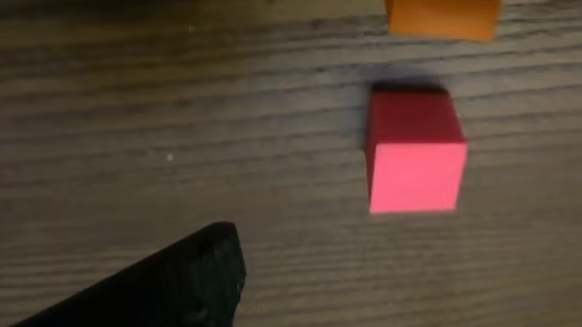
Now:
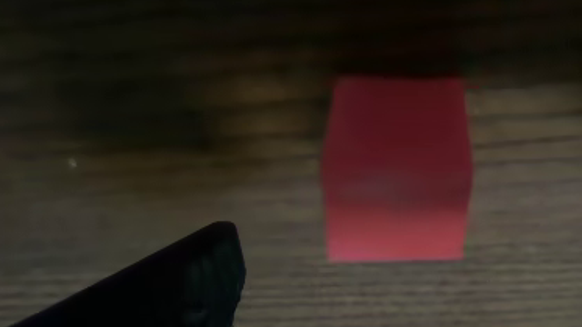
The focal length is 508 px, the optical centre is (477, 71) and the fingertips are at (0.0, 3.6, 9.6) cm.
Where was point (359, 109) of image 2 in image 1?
[390, 112]
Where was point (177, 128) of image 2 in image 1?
[253, 129]
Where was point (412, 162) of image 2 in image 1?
[430, 144]
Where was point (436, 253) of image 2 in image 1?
[438, 206]
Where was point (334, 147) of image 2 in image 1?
[374, 137]
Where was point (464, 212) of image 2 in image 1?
[457, 182]
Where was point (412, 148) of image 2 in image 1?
[429, 136]
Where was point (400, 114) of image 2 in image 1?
[417, 115]
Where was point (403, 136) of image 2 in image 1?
[422, 129]
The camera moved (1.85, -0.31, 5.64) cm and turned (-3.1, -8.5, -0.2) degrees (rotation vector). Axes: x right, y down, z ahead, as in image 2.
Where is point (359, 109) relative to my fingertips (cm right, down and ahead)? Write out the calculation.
In image 1: (390, 112)
Lens distortion: small
With the camera's turn undone = (390, 112) rotated by (3.1, 8.5, 0.2) degrees = (466, 84)
Shift in x = 466 − 359 = 107 px
Pixels from centre = 466 − 477 = -11 px
Depth = (focal length × move right − pixels from centre × move ahead) / shift = (508 × 1.85 − (-11) × 5.64) / 107 = (939.8 − (-62.04)) / 107 = 1001.84 / 107 = 9.4 cm
Right of the camera = (x − centre x) × depth / focal length = (359 − 477) × 9.4 / 508 = -2.2 cm
Down from the camera = (y − centre y) × depth / focal length = (109 − 71) × 9.4 / 508 = 0.7 cm
Offset = (right, down, depth) − fingertips = (-2.2, 0.7, 9.4) − (0.0, 3.6, 9.6) = (-2.2, -2.9, -0.2) cm
Between the fingers? no
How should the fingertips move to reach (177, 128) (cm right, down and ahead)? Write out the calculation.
In image 1: (253, 129)
Lens distortion: small
With the camera's turn undone = (253, 129) rotated by (3.1, 8.5, 0.2) degrees = (339, 98)
Shift in x = 339 − 177 = 162 px
Pixels from centre = 339 − 477 = -138 px
Depth = (focal length × move right − pixels from centre × move ahead) / shift = (508 × 1.85 − (-138) × 5.64) / 162 = (939.8 − (-778.32)) / 162 = 1718.12 / 162 = 10.6 cm
Right of the camera = (x − centre x) × depth / focal length = (177 − 477) × 10.6 / 508 = -6.3 cm
Down from the camera = (y − centre y) × depth / focal length = (128 − 71) × 10.6 / 508 = 1.2 cm
Offset = (right, down, depth) − fingertips = (-6.3, 1.2, 10.6) − (0.0, 3.6, 9.6) = (-6.3, -2.4, 1.0) cm
Between the fingers? no
